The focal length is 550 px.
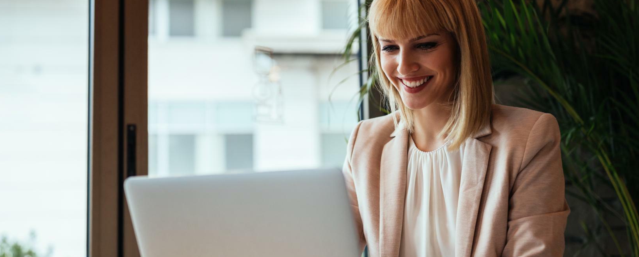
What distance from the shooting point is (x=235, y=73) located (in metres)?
2.87

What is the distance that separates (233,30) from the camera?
3217 mm

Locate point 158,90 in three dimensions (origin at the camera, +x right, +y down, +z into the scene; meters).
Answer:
(-0.60, -0.14, 2.04)

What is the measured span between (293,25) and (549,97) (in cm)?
161

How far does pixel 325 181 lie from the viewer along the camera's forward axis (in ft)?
2.62

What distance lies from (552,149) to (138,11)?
4.38 feet

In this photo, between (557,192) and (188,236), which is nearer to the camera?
(188,236)

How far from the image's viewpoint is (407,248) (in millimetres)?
1191

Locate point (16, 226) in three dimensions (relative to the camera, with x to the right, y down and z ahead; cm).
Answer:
(-99, 32, 177)

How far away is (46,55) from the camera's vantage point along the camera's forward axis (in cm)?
181

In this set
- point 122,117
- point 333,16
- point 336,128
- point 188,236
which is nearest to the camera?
point 188,236

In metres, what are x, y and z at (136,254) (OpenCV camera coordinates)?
(-0.59, 0.41, 1.77)

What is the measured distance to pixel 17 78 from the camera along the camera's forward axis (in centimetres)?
178

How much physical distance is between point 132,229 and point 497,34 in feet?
4.16

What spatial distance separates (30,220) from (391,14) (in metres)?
1.39

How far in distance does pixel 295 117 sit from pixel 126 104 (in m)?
1.48

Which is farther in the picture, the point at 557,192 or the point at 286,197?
the point at 557,192

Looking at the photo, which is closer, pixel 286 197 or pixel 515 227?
pixel 286 197

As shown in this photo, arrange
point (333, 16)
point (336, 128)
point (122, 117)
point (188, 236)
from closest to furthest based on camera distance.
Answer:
point (188, 236)
point (122, 117)
point (333, 16)
point (336, 128)

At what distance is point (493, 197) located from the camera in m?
1.06

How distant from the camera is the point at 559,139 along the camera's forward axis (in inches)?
42.1

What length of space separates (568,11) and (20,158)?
70.5 inches

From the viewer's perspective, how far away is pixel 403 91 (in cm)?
119
